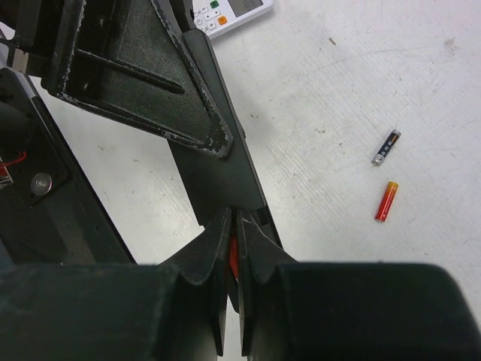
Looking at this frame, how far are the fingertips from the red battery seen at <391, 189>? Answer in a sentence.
The Euclidean distance from the gripper fingertips to the red battery seen at <391, 189> is 228 millimeters.

